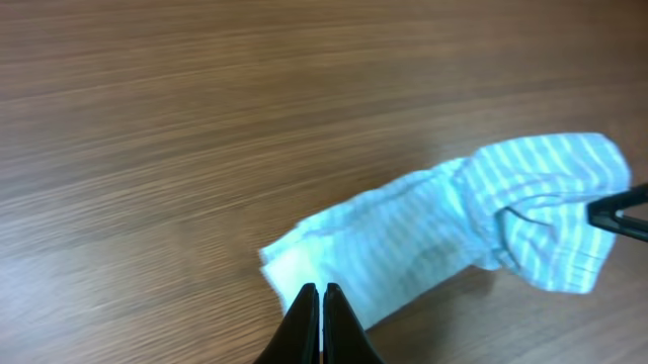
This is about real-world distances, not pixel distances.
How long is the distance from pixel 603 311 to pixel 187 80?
0.429 meters

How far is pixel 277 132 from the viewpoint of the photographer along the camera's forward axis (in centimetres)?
26.2

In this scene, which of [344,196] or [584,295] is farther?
[584,295]

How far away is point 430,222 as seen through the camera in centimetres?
26.5

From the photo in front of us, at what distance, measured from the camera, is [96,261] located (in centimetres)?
20.9

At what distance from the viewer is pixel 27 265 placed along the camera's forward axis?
19.9cm

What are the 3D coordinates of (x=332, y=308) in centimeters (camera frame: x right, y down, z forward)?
(0.2, 2.9, 7.6)

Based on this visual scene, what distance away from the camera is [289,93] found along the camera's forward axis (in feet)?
0.894

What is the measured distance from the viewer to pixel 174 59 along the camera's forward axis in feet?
0.829

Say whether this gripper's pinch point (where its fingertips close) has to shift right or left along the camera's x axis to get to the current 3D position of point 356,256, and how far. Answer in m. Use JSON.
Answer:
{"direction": "right", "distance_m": 0.025}

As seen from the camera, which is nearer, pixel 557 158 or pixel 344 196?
pixel 557 158

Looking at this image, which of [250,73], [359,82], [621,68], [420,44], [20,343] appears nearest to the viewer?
[20,343]

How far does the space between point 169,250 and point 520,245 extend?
23.6cm

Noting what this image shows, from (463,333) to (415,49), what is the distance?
261mm

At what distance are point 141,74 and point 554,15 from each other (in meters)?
0.456

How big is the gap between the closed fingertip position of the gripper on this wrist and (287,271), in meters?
0.143

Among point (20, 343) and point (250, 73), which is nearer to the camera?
point (20, 343)

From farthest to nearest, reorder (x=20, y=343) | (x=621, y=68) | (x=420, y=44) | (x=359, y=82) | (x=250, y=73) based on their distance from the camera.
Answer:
(x=621, y=68)
(x=420, y=44)
(x=359, y=82)
(x=250, y=73)
(x=20, y=343)

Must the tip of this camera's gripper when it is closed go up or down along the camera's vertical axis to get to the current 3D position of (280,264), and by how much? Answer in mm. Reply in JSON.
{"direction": "down", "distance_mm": 24}

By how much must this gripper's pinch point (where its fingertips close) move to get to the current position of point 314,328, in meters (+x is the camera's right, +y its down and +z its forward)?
(-0.001, -0.001, -0.022)

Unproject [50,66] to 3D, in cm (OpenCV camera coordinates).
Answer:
(-19.2, -8.2, 22.7)

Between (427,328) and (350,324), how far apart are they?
22.4 centimetres

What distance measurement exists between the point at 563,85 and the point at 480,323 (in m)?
0.284

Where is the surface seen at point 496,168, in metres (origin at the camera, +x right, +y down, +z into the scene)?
(0.120, -0.010, 0.229)

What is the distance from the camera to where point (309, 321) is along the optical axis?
0.231 feet

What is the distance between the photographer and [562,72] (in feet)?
1.223

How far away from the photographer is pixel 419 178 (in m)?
0.281
